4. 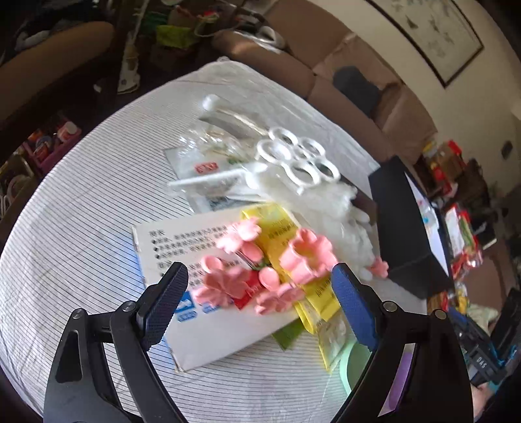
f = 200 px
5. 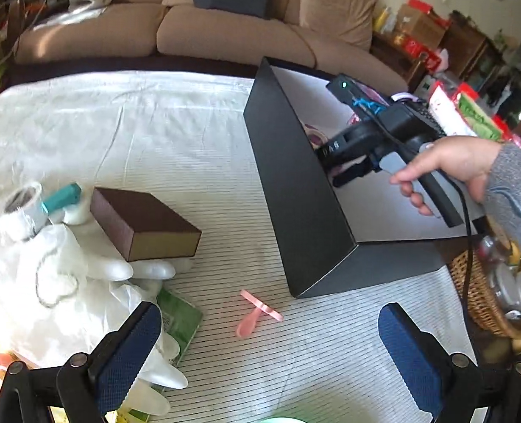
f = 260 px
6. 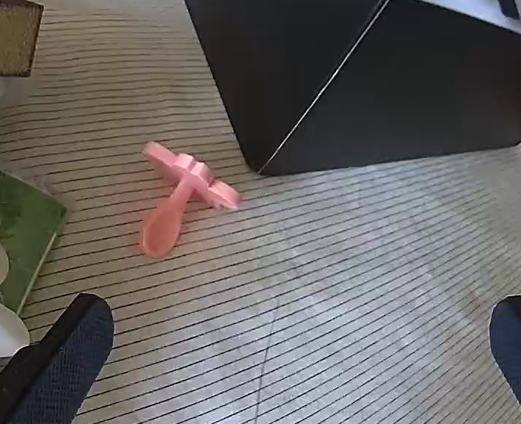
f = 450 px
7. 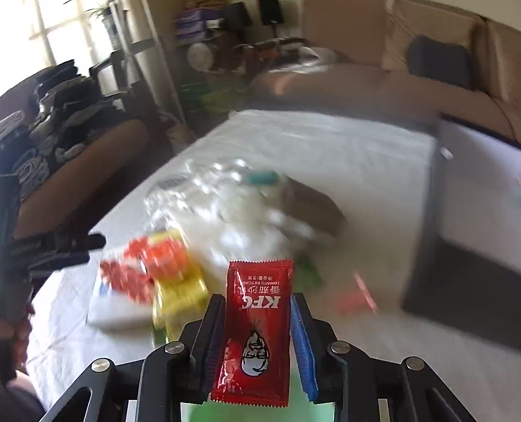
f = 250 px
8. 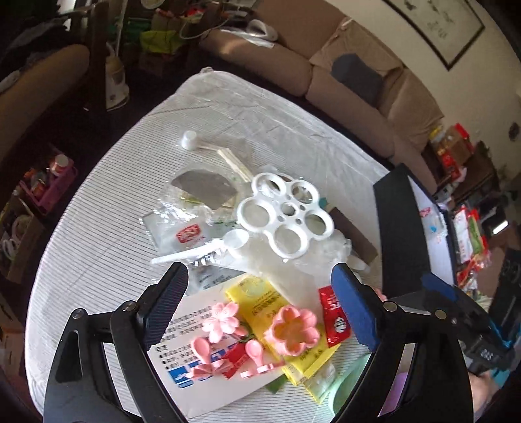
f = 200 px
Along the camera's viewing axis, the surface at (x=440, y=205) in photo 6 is 28 cm out.
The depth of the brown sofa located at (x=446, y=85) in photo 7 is 83 cm.
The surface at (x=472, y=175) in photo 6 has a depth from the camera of 31 cm.
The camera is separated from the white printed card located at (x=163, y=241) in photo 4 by 15 cm.
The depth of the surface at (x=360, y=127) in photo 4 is 98 cm.
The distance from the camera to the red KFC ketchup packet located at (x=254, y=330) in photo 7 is 11 cm.
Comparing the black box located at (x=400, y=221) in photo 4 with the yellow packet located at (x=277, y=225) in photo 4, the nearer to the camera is the yellow packet.
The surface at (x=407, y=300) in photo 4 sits 35 cm from the camera.
